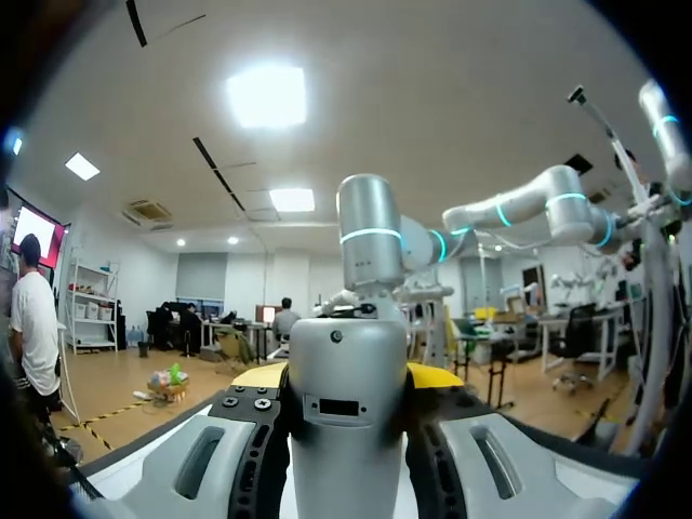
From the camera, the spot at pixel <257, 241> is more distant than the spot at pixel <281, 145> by 8.1 feet.
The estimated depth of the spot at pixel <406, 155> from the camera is 7.4 feet.
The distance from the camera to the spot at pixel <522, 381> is 6.7 feet.
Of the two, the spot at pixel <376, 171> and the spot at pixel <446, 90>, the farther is the spot at pixel <376, 171>.
